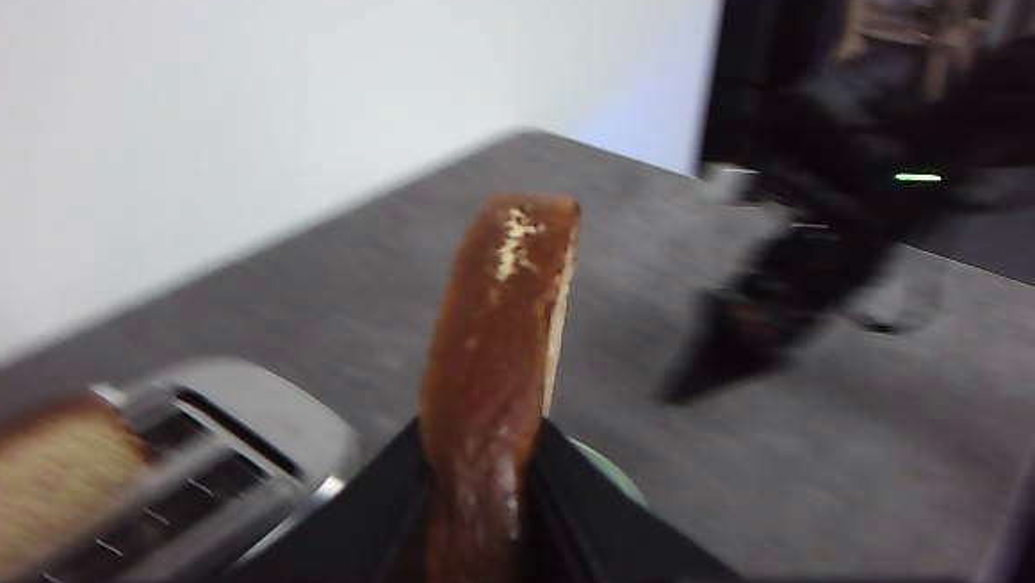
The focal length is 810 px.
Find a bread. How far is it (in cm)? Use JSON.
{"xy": [497, 368], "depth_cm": 10.3}
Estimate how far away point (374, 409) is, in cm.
72.2
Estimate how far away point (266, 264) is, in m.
0.932
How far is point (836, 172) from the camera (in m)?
0.493
